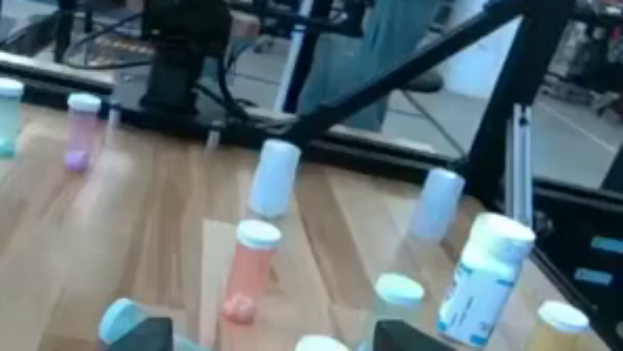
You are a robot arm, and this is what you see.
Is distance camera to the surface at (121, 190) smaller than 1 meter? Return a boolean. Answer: True
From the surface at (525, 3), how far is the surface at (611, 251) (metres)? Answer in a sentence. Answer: The 3D distance between the surface at (525, 3) and the surface at (611, 251) comes to 0.326 meters.
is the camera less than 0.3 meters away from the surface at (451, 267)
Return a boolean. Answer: False
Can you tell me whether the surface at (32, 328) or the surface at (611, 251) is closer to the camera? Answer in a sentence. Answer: The surface at (32, 328) and the surface at (611, 251) differ in depth, and the closer of them is the surface at (32, 328).
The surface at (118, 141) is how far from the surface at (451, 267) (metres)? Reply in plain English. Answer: Straight-line distance, the surface at (451, 267) to the surface at (118, 141): 0.338 meters.
